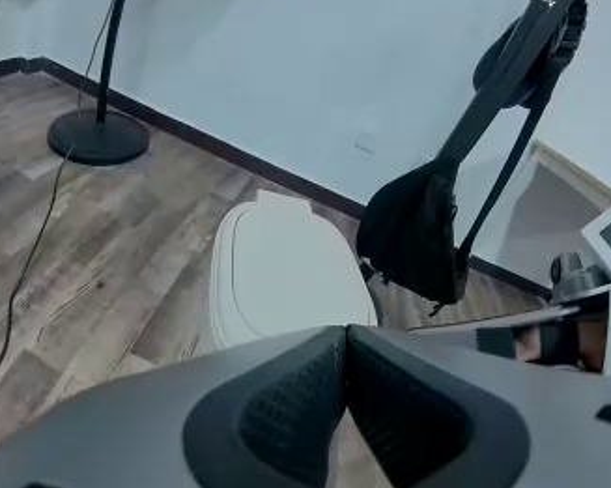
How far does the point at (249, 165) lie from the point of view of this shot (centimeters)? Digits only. 131.5
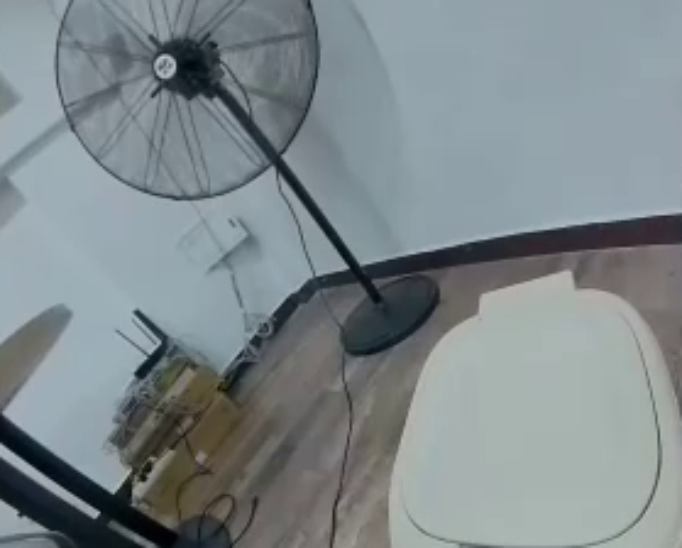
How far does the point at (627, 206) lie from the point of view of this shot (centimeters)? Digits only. 92.8
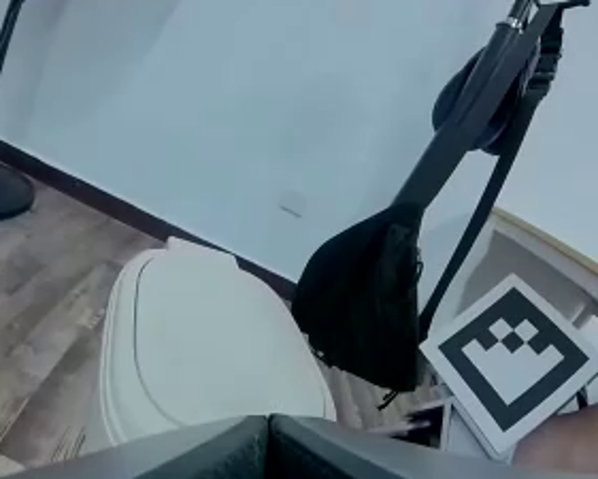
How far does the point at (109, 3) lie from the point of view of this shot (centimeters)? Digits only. 90.7
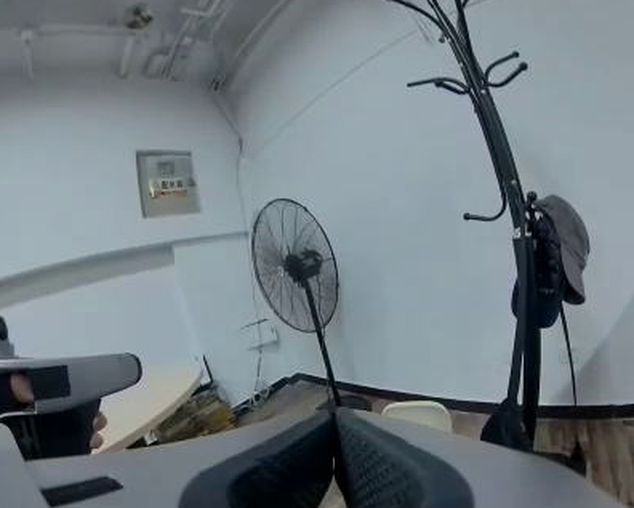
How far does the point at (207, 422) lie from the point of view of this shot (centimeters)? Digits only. 145.2
